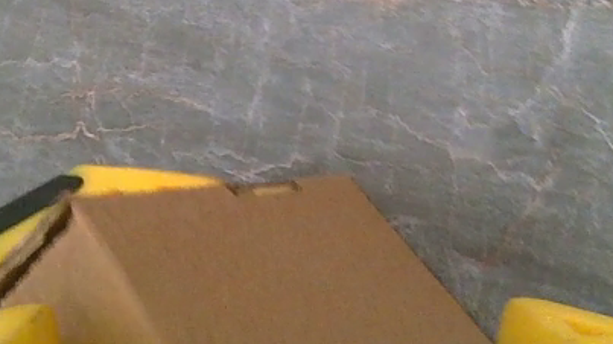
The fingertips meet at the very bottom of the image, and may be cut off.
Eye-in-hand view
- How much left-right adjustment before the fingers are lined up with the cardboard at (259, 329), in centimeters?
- 0.3 cm left.
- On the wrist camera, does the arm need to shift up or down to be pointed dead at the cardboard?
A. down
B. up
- A. down
